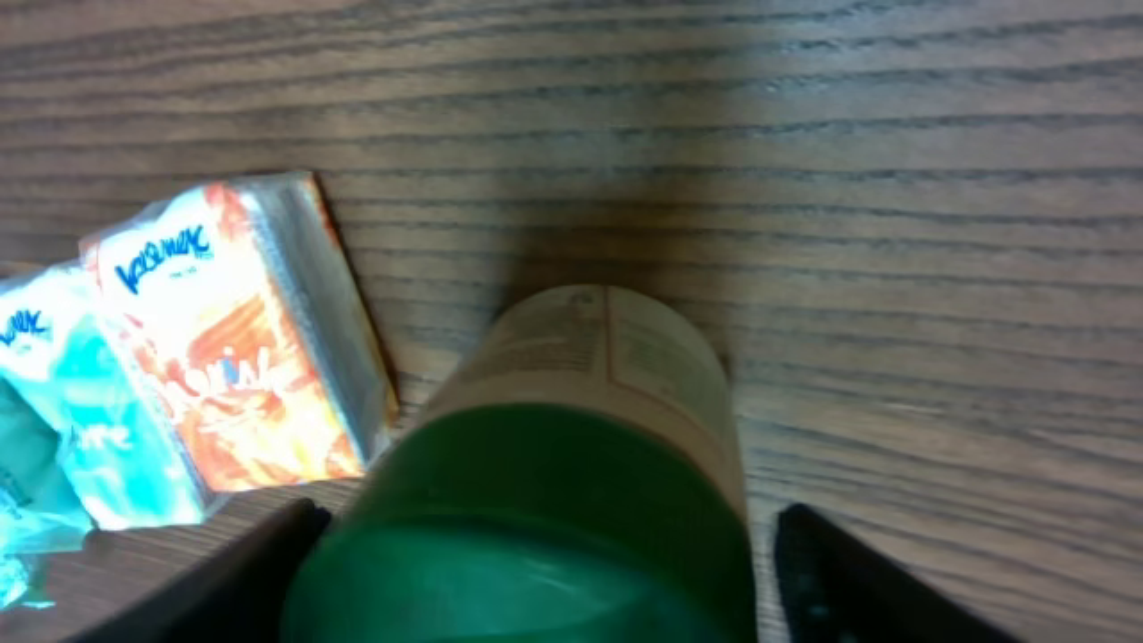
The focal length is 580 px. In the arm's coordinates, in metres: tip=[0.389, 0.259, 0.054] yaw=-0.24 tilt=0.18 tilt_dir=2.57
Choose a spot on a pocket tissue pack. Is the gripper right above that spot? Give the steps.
Pocket tissue pack: at (236, 320)
Where the gripper would land: (605, 371)
Error right in the picture ≈ -0.082 m
Error up in the picture ≈ 0.019 m
Picture right, in the arm's axes = (cos(yaw), sin(yaw)) = (cos(-0.24), sin(-0.24)) = (0.971, -0.238)
Picture up, in the arm's axes = (-sin(yaw), cos(yaw)) = (0.238, 0.971)
Move = error right * picture right + error up * picture up = -0.082 * (0.971, -0.238) + 0.019 * (0.238, 0.971) = (-0.075, 0.038) m
Goal = tip + move = (0.389, 0.259) + (-0.075, 0.038) = (0.314, 0.297) m
Distance to move = sqrt((-0.075)^2 + 0.038^2) = 0.084 m
Lined up (within 0.02 m)? 0.084 >= 0.02, so no
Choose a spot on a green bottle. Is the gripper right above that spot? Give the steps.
Green bottle: at (542, 527)
Where the gripper would land: (605, 371)
Error right in the picture ≈ 0.002 m
Error up in the picture ≈ 0.022 m (measured parallel to the ground, though from here the point appears below the landing spot)
Picture right, in the arm's axes = (cos(yaw), sin(yaw)) = (cos(-0.24), sin(-0.24)) = (0.971, -0.238)
Picture up, in the arm's axes = (-sin(yaw), cos(yaw)) = (0.238, 0.971)
Move = error right * picture right + error up * picture up = 0.002 * (0.971, -0.238) + 0.022 * (0.238, 0.971) = (0.007, 0.021) m
Goal = tip + move = (0.389, 0.259) + (0.007, 0.021) = (0.396, 0.280) m
Distance to move = sqrt(0.007^2 + 0.021^2) = 0.022 m
Lined up (within 0.02 m)? 0.022 >= 0.02, so no
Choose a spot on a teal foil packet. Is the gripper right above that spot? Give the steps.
Teal foil packet: at (129, 470)
Where the gripper would land: (605, 371)
Error right in the picture ≈ -0.123 m
Error up in the picture ≈ -0.026 m
Picture right, in the arm's axes = (cos(yaw), sin(yaw)) = (cos(-0.24), sin(-0.24)) = (0.971, -0.238)
Picture up, in the arm's axes = (-sin(yaw), cos(yaw)) = (0.238, 0.971)
Move = error right * picture right + error up * picture up = -0.123 * (0.971, -0.238) + (-0.026) * (0.238, 0.971) = (-0.126, 0.004) m
Goal = tip + move = (0.389, 0.259) + (-0.126, 0.004) = (0.263, 0.263) m
Distance to move = sqrt((-0.126)^2 + 0.004^2) = 0.126 m
Lined up (within 0.02 m)? 0.126 >= 0.02, so no
